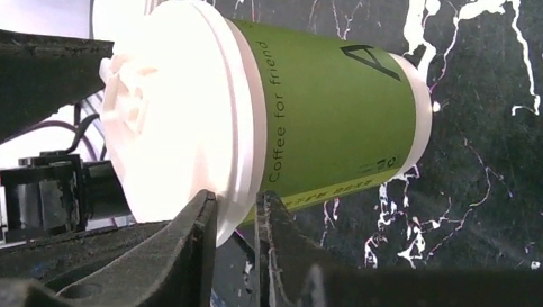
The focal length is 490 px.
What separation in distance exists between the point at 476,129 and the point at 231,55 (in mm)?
107

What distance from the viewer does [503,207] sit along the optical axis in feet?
0.624

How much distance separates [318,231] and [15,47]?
0.614ft

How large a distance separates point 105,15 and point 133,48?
380 mm

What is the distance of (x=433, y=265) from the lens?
220 mm

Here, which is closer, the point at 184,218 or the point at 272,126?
the point at 184,218

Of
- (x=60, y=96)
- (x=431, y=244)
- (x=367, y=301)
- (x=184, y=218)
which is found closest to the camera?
(x=367, y=301)

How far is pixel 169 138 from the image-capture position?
0.163 m

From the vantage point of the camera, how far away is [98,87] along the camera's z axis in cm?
19.4

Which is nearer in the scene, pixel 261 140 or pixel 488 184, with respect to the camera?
pixel 261 140

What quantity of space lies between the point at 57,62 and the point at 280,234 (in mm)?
118

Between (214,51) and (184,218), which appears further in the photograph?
(214,51)

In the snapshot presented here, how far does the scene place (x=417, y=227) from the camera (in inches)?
8.88

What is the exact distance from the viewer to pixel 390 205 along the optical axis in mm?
238

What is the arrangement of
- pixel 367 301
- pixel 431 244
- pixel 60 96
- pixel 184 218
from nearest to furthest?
pixel 367 301 < pixel 184 218 < pixel 60 96 < pixel 431 244

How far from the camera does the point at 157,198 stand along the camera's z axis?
17.1 centimetres

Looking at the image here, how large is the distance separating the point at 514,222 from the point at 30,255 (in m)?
0.167

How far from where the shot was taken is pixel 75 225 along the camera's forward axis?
46.3 centimetres

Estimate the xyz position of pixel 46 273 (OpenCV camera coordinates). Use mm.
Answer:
(-59, 31, 126)

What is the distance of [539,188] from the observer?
17.8 centimetres

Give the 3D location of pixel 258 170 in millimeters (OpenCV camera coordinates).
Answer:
(-4, 5, 154)

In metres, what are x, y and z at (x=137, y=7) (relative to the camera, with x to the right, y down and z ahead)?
(-0.119, -0.130, 0.426)

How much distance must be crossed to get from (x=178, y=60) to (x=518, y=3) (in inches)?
4.92
